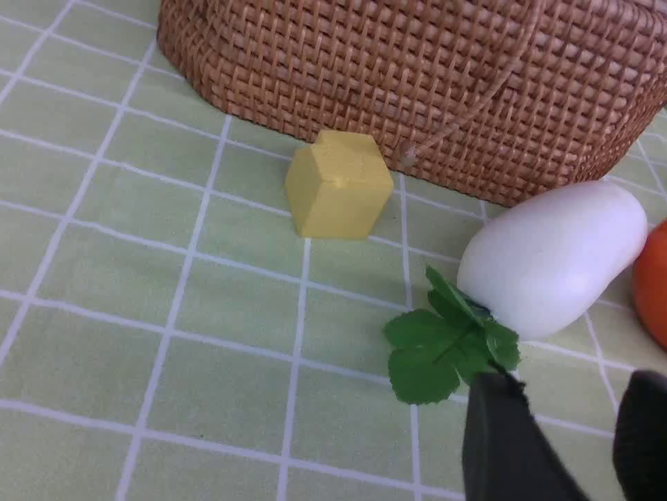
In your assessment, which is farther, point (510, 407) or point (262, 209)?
point (262, 209)

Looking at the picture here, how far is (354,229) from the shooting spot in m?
0.290

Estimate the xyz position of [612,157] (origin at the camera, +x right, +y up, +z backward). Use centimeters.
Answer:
(14.6, 4.9, -33.3)

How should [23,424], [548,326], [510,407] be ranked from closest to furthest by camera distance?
[510,407], [23,424], [548,326]

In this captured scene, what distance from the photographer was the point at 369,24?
0.280 metres

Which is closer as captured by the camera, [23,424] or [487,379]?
[487,379]

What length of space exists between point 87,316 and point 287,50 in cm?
15.3

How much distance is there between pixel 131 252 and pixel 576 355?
8.32 inches

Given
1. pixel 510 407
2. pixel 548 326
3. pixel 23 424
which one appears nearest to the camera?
pixel 510 407

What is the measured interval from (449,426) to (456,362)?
30mm

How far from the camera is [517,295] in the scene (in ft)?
0.801

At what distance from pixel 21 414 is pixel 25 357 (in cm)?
2.1

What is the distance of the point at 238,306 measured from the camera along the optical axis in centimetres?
25.0

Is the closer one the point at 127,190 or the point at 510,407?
the point at 510,407

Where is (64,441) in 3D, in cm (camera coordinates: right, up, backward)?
(-8.1, -5.8, -18.9)

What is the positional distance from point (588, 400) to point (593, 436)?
1.9 centimetres

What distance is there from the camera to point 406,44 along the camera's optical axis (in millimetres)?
280

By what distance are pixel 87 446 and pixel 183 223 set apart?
4.20 inches

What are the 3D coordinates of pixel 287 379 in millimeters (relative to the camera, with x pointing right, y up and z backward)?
(-17, -48, -234)

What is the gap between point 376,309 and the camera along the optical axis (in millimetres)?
277

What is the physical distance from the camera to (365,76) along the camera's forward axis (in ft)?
0.968

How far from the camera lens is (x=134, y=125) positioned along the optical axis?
0.994 feet

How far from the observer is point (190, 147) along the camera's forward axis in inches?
12.04
